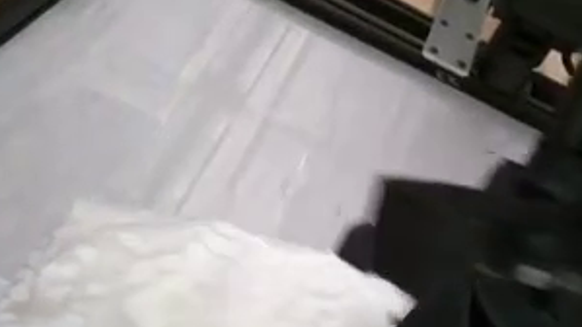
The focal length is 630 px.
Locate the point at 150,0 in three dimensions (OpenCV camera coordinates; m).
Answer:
(-0.117, -0.140, 0.586)

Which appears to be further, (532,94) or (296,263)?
(532,94)

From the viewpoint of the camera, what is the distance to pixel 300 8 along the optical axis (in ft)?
2.079

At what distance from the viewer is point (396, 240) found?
22.3 centimetres

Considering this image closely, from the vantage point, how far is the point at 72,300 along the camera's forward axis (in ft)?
1.254

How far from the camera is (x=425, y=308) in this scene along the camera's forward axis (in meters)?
0.088

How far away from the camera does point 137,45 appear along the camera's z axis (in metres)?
0.543

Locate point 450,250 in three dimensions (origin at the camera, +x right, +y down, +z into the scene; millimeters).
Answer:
(52, 28, 199)

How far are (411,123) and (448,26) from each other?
0.135 meters

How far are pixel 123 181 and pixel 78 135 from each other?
49 millimetres

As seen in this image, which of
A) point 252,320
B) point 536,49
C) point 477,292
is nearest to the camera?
point 477,292

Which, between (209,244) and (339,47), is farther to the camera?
(339,47)

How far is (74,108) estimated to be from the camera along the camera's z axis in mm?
481

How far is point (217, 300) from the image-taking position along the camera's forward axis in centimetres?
40.2

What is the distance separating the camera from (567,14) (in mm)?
511

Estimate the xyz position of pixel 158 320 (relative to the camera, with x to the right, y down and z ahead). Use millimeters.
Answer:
(-76, 93, 386)

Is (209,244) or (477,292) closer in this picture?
(477,292)

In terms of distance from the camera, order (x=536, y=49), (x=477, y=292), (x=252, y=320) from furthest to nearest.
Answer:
(x=536, y=49)
(x=252, y=320)
(x=477, y=292)

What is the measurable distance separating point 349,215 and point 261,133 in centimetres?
9.7

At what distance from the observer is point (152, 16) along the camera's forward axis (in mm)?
572

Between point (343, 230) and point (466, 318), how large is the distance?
0.386 metres

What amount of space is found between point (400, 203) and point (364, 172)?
0.957 ft

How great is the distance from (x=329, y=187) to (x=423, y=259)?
0.284 metres
